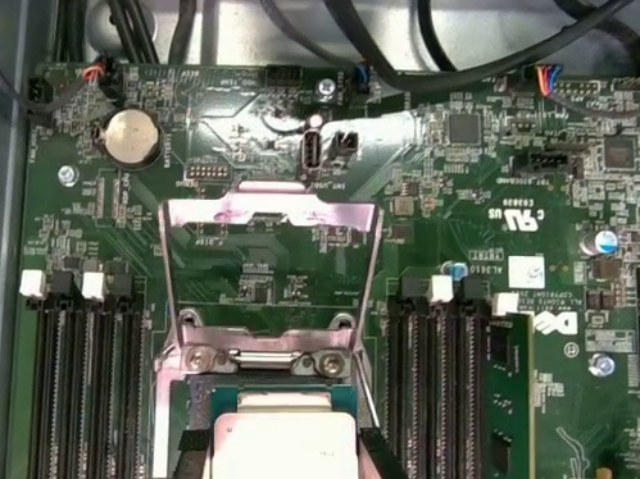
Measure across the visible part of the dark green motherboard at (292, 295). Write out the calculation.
Real span: about 20.9 cm
Edge pixels: (47, 285), (639, 311)
Span in pixels = sqrt((639 - 47)^2 + (311 - 285)^2) = 593 px
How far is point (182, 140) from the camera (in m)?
0.19
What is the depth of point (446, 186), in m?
0.19
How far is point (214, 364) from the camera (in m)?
0.18
